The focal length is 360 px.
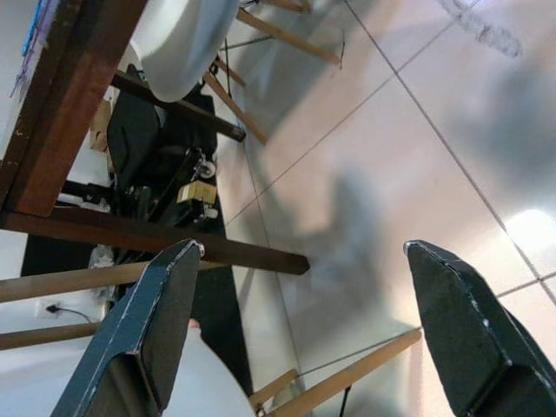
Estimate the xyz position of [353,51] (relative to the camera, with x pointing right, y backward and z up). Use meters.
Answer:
(0.216, -1.048, 0.444)

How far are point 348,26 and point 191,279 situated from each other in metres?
1.158

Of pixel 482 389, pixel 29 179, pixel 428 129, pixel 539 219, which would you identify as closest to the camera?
pixel 482 389

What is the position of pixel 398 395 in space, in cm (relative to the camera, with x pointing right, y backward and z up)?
(24.3, -72.4, -39.5)

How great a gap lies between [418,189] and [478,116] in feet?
0.623

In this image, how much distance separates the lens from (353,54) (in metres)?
1.045

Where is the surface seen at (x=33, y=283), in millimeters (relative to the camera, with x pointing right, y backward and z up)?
(-509, -734, -168)

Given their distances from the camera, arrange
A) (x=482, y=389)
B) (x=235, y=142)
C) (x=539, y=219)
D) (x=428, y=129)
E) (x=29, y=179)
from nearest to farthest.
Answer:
(x=482, y=389) → (x=29, y=179) → (x=539, y=219) → (x=428, y=129) → (x=235, y=142)

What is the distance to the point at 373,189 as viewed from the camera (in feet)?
2.864

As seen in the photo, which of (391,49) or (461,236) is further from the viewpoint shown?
(391,49)

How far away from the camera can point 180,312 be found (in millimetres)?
92

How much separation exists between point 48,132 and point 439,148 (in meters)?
0.722

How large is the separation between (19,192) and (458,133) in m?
0.797

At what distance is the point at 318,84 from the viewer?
1136 mm

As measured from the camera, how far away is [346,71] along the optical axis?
1.051 m

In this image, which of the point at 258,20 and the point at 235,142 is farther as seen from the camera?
the point at 235,142

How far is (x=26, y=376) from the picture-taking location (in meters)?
0.278

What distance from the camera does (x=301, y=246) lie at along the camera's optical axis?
101.9 cm

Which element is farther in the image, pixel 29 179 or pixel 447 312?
pixel 29 179

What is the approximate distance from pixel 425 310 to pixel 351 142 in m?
0.899

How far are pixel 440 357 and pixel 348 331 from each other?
79.6cm

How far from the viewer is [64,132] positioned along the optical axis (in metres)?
0.437

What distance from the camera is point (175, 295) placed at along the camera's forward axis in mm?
88
